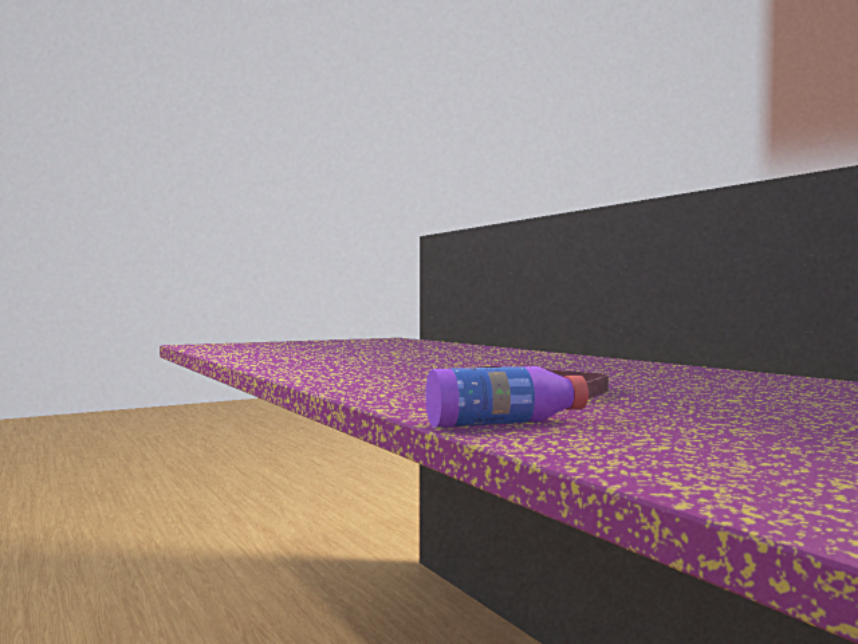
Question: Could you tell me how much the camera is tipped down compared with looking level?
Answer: 2 deg

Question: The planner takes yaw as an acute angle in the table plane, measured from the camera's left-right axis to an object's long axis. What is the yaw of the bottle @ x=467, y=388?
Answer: 15 deg

